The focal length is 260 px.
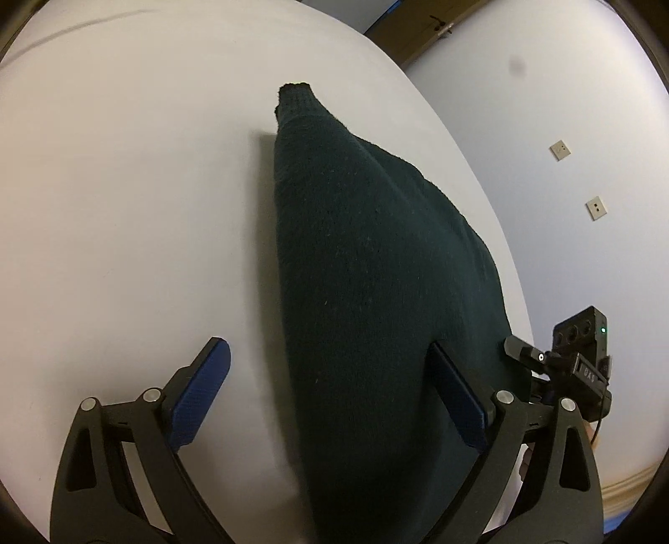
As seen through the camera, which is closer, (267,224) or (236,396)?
(236,396)

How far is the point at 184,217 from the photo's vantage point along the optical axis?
141 mm

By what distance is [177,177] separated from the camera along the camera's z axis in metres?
0.146

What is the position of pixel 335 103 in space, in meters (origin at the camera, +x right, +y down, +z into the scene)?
(0.008, -0.249, 0.323)

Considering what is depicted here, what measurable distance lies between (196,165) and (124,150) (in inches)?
2.34

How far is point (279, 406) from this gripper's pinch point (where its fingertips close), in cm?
4.8

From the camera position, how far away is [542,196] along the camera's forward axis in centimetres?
102.9

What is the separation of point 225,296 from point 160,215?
0.066m

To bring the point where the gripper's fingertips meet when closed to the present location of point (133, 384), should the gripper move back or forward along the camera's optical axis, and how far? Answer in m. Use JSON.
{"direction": "back", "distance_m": 0.039}

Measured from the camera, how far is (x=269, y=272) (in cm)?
16.2

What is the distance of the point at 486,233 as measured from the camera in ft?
1.541

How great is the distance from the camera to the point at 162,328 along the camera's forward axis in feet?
0.366

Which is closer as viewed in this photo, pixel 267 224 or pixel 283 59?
pixel 267 224

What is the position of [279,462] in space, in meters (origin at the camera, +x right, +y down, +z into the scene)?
(-0.029, 0.104, 0.116)

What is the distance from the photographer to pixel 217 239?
0.488 feet

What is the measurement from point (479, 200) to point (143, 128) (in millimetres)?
649

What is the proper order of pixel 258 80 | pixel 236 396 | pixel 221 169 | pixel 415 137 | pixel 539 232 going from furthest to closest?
pixel 539 232, pixel 415 137, pixel 258 80, pixel 221 169, pixel 236 396

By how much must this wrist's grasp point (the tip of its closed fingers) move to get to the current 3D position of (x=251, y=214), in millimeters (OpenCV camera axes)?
(-54, -76, 40)

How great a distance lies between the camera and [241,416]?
0.383ft

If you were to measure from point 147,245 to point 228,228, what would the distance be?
2.12 inches

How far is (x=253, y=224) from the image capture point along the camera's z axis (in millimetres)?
168

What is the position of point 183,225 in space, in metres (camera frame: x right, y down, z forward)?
(-0.089, -0.030, 0.138)

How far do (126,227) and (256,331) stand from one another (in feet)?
0.328

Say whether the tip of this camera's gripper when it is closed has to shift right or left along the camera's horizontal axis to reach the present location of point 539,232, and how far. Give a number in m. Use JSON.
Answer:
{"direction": "right", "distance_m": 1.153}

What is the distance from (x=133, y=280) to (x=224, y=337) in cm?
6.0

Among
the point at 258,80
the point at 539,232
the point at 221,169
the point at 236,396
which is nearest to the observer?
the point at 236,396

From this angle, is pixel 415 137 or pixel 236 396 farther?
pixel 415 137
